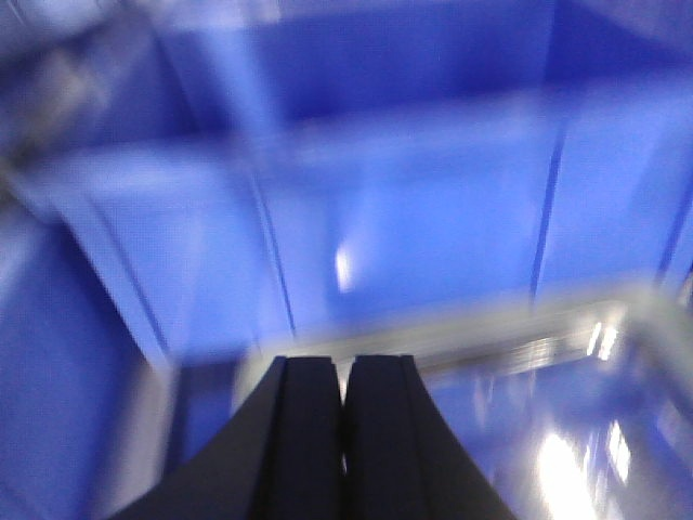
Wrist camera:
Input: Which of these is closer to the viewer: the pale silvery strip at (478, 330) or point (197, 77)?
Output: pale silvery strip at (478, 330)
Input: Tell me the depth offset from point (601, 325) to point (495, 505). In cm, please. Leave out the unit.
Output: -31.3
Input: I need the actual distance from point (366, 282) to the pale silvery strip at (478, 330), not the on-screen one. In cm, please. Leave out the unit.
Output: 9.2
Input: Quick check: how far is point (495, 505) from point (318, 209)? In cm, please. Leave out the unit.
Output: 24.0
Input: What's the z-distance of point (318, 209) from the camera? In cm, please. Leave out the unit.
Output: 30.4
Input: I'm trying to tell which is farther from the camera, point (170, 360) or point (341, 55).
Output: point (341, 55)
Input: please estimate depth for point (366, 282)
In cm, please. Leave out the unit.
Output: 35.0
